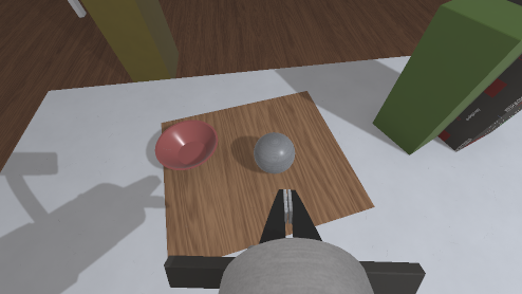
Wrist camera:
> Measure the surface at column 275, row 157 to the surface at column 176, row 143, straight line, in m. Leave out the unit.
0.191
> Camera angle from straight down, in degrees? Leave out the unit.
35
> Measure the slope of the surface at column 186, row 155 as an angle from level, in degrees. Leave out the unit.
0
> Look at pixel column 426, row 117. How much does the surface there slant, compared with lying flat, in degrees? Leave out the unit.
90
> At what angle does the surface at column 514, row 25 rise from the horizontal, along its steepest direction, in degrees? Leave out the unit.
0
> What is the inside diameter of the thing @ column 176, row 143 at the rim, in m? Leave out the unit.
0.097
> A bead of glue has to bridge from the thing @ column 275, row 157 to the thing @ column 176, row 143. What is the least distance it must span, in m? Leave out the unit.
0.063
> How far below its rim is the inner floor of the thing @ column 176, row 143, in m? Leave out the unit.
0.029
